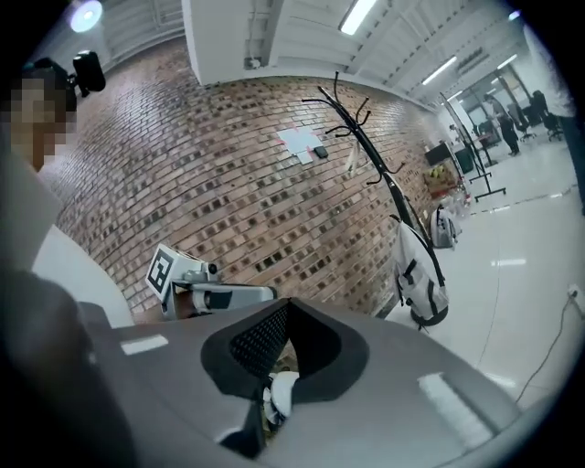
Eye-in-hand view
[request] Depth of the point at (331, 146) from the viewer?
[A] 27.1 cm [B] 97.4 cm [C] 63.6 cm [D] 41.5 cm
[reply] [B]
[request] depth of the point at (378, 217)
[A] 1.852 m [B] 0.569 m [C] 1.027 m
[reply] [C]
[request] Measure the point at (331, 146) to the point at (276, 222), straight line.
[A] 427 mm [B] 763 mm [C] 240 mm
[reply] [B]
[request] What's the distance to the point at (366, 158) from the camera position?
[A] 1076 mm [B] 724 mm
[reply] [A]
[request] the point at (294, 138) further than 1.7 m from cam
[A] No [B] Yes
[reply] [A]
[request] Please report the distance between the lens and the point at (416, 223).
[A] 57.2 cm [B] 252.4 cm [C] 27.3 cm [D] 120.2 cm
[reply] [D]
